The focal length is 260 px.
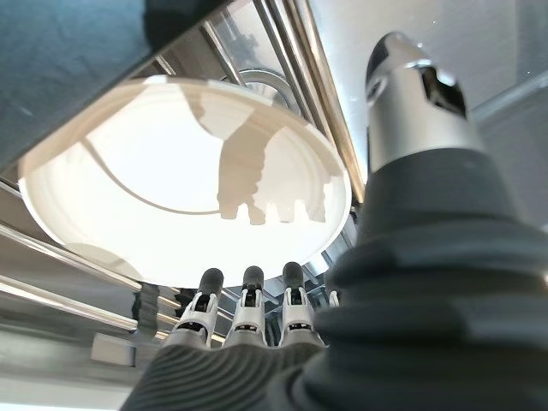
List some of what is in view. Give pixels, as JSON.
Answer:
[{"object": "white plate", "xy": [183, 175]}]

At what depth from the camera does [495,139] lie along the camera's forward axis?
337 millimetres

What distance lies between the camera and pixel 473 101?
371 millimetres
